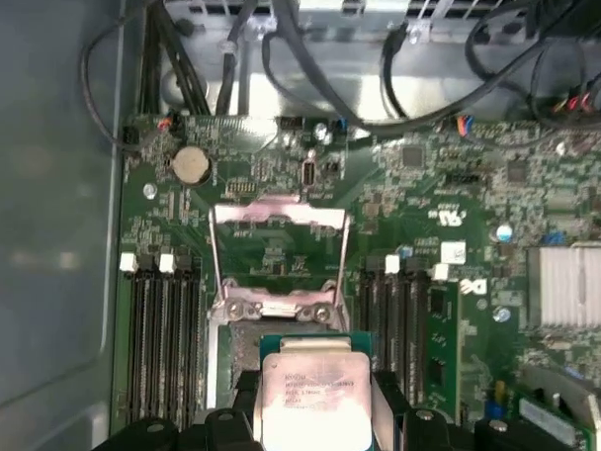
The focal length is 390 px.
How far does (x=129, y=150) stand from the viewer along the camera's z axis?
204 mm

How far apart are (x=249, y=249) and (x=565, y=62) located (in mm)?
212

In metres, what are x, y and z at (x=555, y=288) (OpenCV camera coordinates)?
(0.133, 0.033, 0.204)

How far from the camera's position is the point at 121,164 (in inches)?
8.61

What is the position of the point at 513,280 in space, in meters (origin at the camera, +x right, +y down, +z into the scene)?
(0.116, 0.030, 0.213)

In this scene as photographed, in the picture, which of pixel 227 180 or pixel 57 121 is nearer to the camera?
pixel 57 121

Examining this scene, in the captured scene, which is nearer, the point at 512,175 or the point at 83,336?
the point at 83,336

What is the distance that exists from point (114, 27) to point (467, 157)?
19.8cm

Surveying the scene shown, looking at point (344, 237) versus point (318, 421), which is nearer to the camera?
point (318, 421)

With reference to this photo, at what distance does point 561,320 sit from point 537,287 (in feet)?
0.066

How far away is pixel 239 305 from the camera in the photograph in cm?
20.8

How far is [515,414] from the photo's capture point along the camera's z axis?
0.184 meters

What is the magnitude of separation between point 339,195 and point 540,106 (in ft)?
0.434

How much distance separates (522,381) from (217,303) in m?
0.156

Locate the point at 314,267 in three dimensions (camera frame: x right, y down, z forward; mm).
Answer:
(8, 23, 214)

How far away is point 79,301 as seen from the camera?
18.3 cm

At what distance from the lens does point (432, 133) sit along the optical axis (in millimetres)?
221

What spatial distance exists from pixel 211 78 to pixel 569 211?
221 millimetres

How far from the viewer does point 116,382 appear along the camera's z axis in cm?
20.8

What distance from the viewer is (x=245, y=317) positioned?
0.207 meters

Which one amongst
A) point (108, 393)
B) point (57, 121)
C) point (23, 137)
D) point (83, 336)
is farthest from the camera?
point (108, 393)

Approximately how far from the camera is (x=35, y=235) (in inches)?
5.96

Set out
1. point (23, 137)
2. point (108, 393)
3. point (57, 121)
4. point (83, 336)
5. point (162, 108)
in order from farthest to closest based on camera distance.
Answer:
point (162, 108)
point (108, 393)
point (83, 336)
point (57, 121)
point (23, 137)
